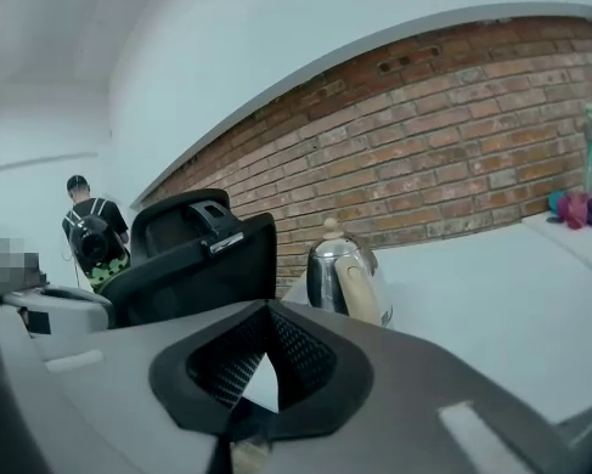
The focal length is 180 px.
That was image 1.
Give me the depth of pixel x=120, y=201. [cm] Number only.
147.5
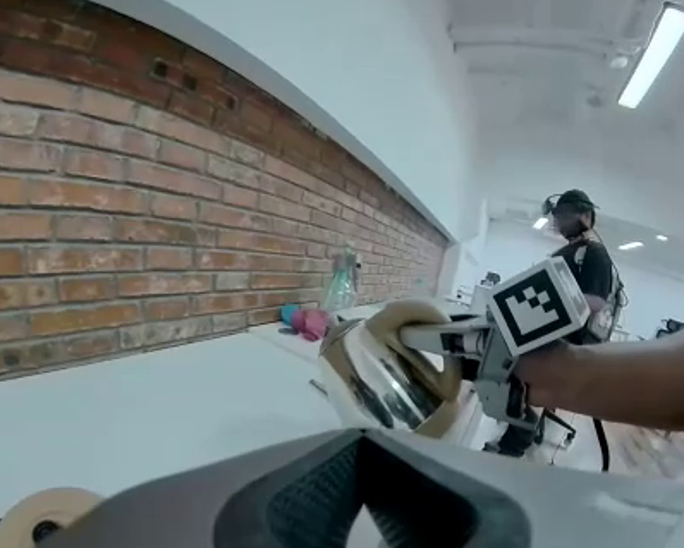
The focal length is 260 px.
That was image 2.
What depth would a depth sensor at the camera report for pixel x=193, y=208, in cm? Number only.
58.3
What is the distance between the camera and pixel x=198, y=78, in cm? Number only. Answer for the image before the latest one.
61.5
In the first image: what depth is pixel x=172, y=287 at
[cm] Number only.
30.8
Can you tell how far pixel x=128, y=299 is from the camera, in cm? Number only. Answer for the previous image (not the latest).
23.1
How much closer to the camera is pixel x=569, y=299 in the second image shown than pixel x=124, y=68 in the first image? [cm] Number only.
71.6
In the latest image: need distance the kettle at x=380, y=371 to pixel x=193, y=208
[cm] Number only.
56.8
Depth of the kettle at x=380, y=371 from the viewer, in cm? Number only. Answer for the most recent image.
29.6
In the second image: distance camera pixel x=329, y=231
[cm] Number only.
106.3
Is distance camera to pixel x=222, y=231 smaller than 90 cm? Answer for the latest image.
Yes.
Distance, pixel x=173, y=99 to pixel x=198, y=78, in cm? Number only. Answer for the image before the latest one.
25.6
